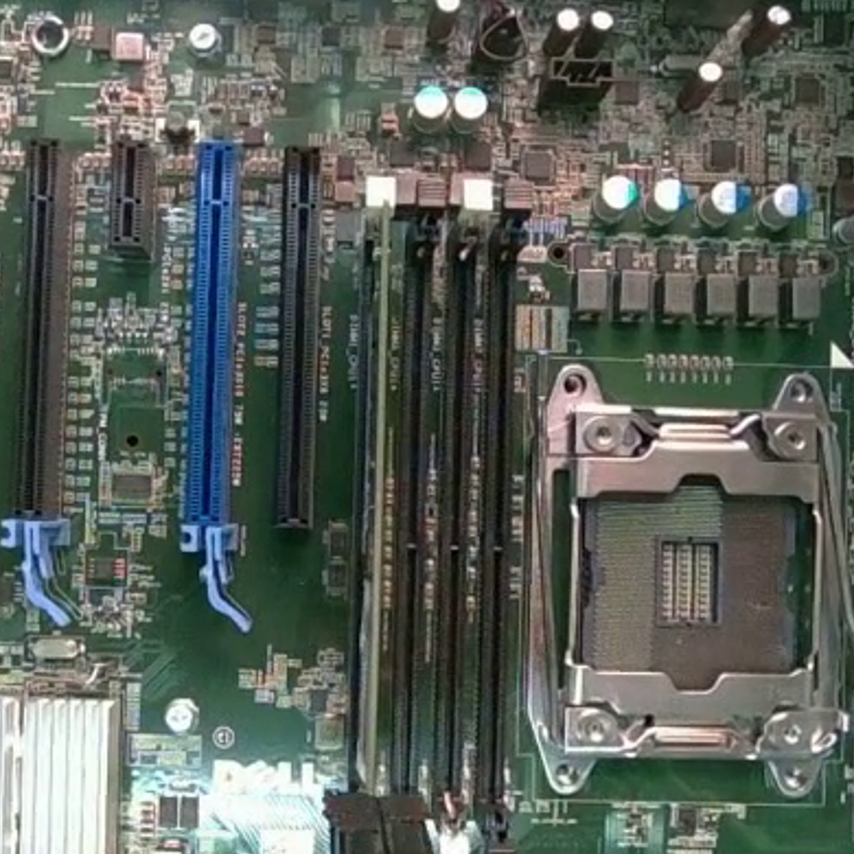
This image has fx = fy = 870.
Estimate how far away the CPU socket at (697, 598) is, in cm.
20.8
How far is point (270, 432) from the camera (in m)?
0.21
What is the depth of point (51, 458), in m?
0.21
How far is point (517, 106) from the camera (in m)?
0.21
